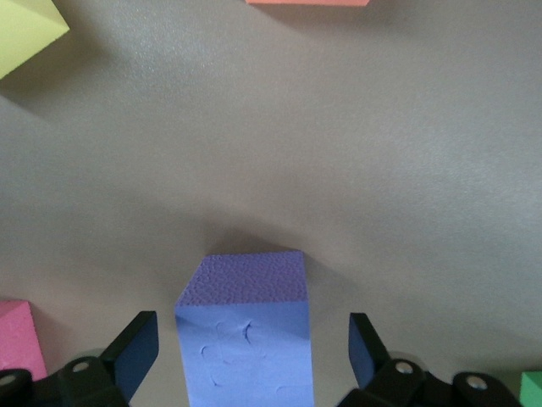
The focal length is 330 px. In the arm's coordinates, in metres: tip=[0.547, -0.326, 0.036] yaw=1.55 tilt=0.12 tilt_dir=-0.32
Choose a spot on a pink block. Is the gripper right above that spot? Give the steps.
Pink block: at (19, 345)
Where the gripper would land: (253, 331)
Gap right in the image ≈ -0.152 m
Gap up in the image ≈ -0.031 m
Image right, in the arm's axes = (cos(yaw), sin(yaw)) = (cos(1.55), sin(1.55)) = (0.021, 1.000)
Image up, in the arm's axes = (-sin(yaw), cos(yaw)) = (-1.000, 0.021)
Move = gap right · image right + gap up · image up = -0.152 · (0.021, 1.000) + (-0.031) · (-1.000, 0.021) = (0.028, -0.153) m
Target = tip + move = (0.547, -0.326) + (0.028, -0.153) = (0.575, -0.479) m
Distance to move = √(0.028² + (-0.153)²) = 0.156 m
Lined up (within 0.02 m)? 0.156 ≥ 0.02, so no
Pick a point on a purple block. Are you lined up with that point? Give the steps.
Purple block: at (241, 309)
Where the gripper would land: (253, 331)
Gap right in the image ≈ -0.002 m
Gap up in the image ≈ 0.021 m
Image right, in the arm's axes = (cos(yaw), sin(yaw)) = (cos(1.55), sin(1.55)) = (0.021, 1.000)
Image up, in the arm's axes = (-sin(yaw), cos(yaw)) = (-1.000, 0.021)
Move = gap right · image right + gap up · image up = -0.002 · (0.021, 1.000) + 0.021 · (-1.000, 0.021) = (-0.021, -0.002) m
Target = tip + move = (0.547, -0.326) + (-0.021, -0.002) = (0.526, -0.328) m
Distance to move = √((-0.021)² + (-0.002)²) = 0.021 m
Lined up (within 0.02 m)? 0.021 ≥ 0.02, so no
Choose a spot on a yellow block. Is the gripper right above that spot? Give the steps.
Yellow block: at (30, 23)
Where the gripper would land: (253, 331)
Gap right in the image ≈ -0.104 m
Gap up in the image ≈ 0.151 m
Image right, in the arm's axes = (cos(yaw), sin(yaw)) = (cos(1.55), sin(1.55)) = (0.021, 1.000)
Image up, in the arm's axes = (-sin(yaw), cos(yaw)) = (-1.000, 0.021)
Move = gap right · image right + gap up · image up = -0.104 · (0.021, 1.000) + 0.151 · (-1.000, 0.021) = (-0.153, -0.101) m
Target = tip + move = (0.547, -0.326) + (-0.153, -0.101) = (0.394, -0.427) m
Distance to move = √((-0.153)² + (-0.101)²) = 0.183 m
Lined up (within 0.02 m)? 0.183 ≥ 0.02, so no
